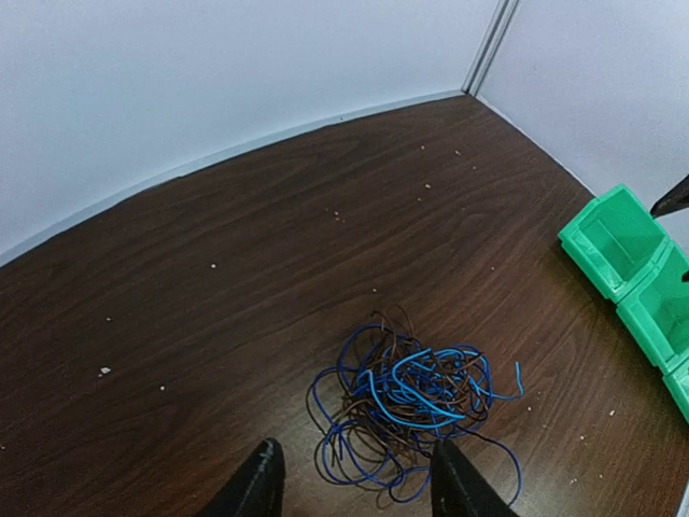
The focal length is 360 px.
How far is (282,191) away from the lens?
396mm

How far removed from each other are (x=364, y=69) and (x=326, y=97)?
0.239 ft

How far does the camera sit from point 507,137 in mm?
591

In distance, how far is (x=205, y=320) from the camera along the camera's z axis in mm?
292

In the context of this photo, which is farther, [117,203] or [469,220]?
[469,220]

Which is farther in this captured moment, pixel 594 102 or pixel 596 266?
pixel 594 102

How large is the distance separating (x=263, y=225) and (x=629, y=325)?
0.46m

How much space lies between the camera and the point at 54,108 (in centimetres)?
23.7

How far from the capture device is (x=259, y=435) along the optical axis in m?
0.25

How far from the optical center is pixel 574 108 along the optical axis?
55.8cm

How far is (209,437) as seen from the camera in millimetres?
239

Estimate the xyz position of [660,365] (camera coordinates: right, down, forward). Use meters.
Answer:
(0.386, 0.121, 0.332)

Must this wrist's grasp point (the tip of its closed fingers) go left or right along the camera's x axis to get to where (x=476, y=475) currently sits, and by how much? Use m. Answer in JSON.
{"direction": "right", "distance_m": 0.027}

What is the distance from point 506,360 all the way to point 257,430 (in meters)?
0.24

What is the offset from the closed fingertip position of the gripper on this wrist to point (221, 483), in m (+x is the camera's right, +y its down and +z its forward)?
(-0.098, 0.103, 0.129)

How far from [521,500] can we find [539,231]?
0.35 m

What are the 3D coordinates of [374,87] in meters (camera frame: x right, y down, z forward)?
(0.033, -0.287, 0.525)

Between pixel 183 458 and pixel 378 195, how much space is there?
339 mm

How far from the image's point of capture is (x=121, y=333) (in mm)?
266

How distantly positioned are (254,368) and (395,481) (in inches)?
5.68

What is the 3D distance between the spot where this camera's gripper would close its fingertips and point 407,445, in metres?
0.20

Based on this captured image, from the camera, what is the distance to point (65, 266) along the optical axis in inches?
11.21

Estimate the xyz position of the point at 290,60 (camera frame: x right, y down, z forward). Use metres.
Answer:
(-0.078, -0.256, 0.391)

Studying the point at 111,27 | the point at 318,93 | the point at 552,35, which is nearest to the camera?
the point at 111,27

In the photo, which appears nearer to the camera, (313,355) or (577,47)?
(313,355)

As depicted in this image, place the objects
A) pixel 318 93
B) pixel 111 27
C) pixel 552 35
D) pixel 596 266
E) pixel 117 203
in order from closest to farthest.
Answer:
pixel 111 27 → pixel 117 203 → pixel 596 266 → pixel 318 93 → pixel 552 35

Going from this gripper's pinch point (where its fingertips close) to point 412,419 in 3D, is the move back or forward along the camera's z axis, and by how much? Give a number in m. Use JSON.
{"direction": "forward", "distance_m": 0.181}
